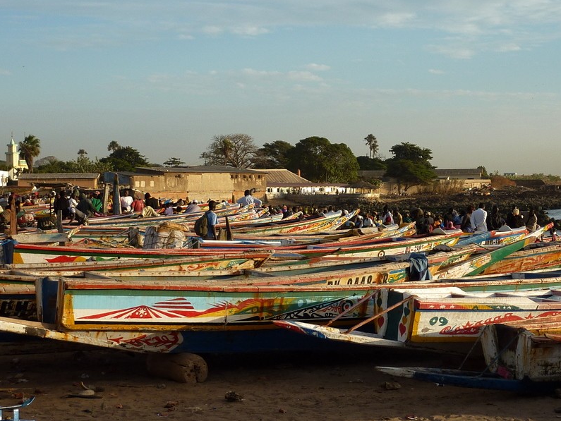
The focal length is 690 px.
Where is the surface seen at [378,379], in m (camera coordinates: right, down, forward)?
(1.15, 1.98, 8.06)

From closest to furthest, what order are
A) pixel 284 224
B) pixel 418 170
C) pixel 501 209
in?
1. pixel 284 224
2. pixel 501 209
3. pixel 418 170

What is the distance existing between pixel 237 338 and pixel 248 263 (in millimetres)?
3333

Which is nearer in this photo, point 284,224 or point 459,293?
point 459,293

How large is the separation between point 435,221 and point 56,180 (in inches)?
1205

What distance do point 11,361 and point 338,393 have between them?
4.22 metres

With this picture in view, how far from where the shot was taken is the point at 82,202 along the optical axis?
65.9 feet

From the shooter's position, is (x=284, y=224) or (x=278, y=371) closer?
(x=278, y=371)

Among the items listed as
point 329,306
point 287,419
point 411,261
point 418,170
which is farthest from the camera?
point 418,170

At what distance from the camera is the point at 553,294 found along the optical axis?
9.18 meters

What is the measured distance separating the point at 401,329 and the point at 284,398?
4.95ft

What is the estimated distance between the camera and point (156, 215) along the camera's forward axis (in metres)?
21.1

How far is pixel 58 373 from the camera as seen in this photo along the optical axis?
824 cm

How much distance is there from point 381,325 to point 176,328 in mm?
2368

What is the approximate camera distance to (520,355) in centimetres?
691

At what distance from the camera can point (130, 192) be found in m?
29.6

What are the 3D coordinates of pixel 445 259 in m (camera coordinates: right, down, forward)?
(2.74, 0.81, 11.44)

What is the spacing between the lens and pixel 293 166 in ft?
243

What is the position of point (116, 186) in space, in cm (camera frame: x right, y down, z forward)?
(-539, -79, 2260)

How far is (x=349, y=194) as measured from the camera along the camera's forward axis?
6431 centimetres

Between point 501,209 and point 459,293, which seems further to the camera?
point 501,209

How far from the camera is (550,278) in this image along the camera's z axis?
9.94 m

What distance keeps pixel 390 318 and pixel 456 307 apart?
0.76 m
